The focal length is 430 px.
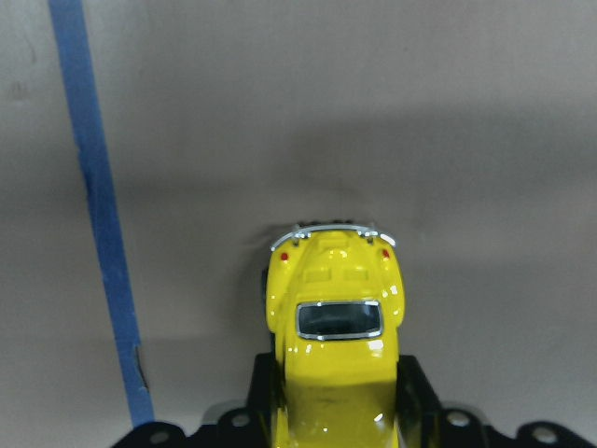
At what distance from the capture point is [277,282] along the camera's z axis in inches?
5.74

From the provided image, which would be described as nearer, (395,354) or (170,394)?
(395,354)

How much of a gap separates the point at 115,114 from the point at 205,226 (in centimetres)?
4.8

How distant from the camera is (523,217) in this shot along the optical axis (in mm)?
152

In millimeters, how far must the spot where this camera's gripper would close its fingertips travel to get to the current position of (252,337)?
36

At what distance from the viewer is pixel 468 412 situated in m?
0.11

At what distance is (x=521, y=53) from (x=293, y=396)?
0.421 ft

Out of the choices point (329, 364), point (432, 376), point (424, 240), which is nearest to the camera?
point (329, 364)

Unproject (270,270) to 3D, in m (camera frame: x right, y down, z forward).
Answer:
(-0.010, 0.015, 0.148)

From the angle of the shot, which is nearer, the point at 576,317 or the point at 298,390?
the point at 298,390

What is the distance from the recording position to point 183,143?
14.6 centimetres

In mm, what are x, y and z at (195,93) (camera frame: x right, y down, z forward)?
(-34, -43, 140)

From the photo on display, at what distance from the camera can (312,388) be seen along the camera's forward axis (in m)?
0.13

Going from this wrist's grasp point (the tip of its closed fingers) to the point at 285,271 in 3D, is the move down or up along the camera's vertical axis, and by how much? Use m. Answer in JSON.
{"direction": "up", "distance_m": 0.042}

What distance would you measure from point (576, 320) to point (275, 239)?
0.392ft

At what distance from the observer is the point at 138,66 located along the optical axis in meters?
0.14

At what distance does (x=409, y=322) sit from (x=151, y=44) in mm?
134

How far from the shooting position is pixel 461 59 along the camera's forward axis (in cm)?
13.5

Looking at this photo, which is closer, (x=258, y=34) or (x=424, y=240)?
(x=258, y=34)

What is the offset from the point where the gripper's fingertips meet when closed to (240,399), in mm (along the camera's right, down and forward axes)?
(-38, 15, 22)

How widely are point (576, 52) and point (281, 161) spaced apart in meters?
0.10

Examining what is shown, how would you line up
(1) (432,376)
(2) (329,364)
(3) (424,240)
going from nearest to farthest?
1. (2) (329,364)
2. (3) (424,240)
3. (1) (432,376)

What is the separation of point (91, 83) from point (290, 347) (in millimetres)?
106

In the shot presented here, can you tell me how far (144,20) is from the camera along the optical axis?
0.437ft

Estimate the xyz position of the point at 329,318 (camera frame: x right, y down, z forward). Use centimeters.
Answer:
(0.9, 2.9, 13.7)

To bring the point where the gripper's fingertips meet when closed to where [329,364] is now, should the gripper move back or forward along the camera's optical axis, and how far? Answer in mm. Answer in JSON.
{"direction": "back", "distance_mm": 27}

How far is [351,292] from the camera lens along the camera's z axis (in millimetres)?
139
